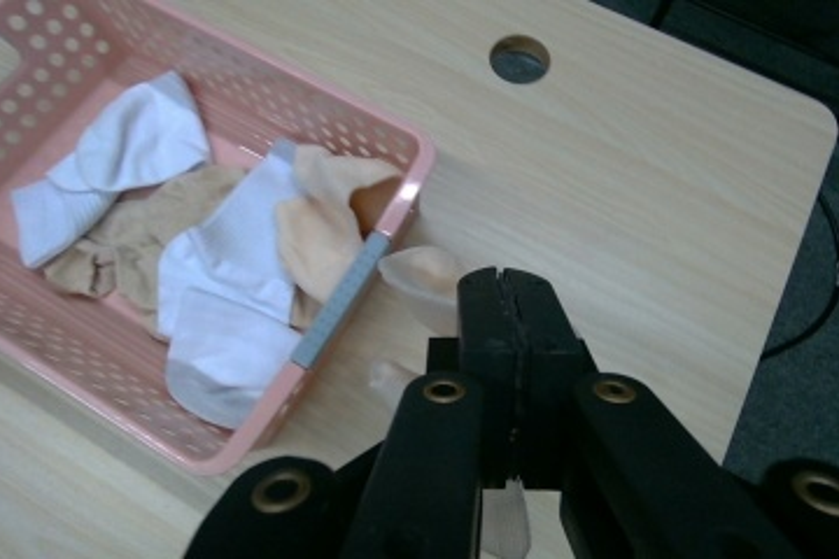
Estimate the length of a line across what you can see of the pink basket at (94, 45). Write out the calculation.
Actual size ≈ 21.4 cm
Edge pixels: (39, 376), (231, 41)
Size in pixels = √((231 − 39)² + (376 − 41)²) = 386 px
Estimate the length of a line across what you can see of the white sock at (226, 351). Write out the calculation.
Actual size ≈ 7.0 cm
Edge pixels: (200, 418), (244, 307)
Size in pixels = √((244 − 200)² + (418 − 307)²) = 119 px
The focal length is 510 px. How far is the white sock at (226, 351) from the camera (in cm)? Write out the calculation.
Depth = focal length × actual size / size in pixels = 510 × 7.0 / 119 = 30.0 cm
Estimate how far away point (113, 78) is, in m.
0.388
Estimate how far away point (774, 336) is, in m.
0.999
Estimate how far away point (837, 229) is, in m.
1.070
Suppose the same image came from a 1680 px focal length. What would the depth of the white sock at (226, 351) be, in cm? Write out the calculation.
Depth = focal length × actual size / size in pixels = 1680 × 7.0 / 119 = 98.8 cm
